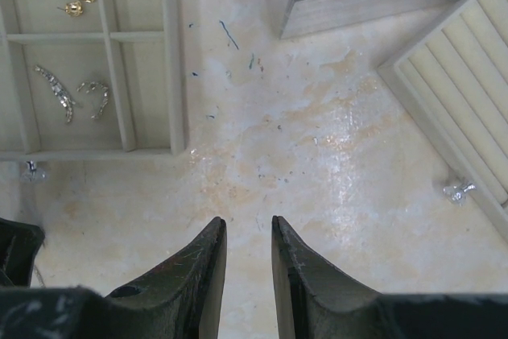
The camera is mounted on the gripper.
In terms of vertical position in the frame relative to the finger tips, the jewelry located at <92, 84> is further up.
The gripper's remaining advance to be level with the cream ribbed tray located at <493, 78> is 13.5 cm.
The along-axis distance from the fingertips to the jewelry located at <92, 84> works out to 14.3 cm.
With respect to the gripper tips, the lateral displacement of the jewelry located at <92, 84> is 12.1 cm to the left.
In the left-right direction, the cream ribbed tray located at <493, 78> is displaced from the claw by 17.6 cm to the right.
